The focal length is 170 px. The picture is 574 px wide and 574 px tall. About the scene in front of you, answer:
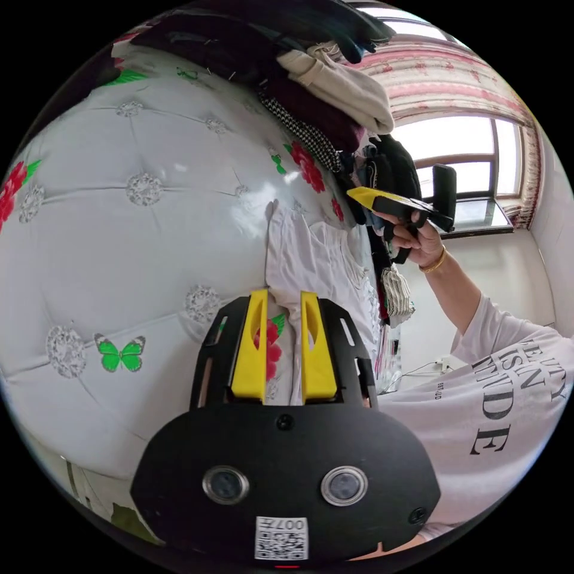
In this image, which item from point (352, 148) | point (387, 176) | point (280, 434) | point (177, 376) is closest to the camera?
point (280, 434)

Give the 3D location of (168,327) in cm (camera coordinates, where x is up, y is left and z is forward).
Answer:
(-2.7, 9.3, 10.9)

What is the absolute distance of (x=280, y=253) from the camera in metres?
0.227

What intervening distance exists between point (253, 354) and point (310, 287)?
20.7 centimetres

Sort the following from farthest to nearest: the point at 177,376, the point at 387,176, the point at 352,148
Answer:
the point at 387,176 > the point at 352,148 > the point at 177,376

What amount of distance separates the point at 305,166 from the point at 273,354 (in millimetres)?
397

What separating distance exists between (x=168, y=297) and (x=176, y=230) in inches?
2.26

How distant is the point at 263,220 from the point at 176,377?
198 mm

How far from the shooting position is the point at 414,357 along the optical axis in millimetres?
1519

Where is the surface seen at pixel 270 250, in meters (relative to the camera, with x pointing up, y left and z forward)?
(0.053, 0.023, 0.212)

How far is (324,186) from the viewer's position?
1.318 ft

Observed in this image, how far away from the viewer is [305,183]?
1.038 ft

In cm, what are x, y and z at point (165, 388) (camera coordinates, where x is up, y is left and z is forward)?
(-7.4, 9.5, 9.5)

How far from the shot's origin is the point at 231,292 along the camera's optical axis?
6.35 inches

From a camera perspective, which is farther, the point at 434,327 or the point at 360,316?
the point at 434,327

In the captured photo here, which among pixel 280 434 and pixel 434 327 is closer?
pixel 280 434

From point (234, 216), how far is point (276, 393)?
213 millimetres

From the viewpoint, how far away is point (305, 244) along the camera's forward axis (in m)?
0.277

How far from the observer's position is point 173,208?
0.384 ft

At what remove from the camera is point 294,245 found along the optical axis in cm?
25.5

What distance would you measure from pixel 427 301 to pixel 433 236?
2.059 metres

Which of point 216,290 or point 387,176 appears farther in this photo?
point 387,176

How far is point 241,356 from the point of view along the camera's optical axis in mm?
73
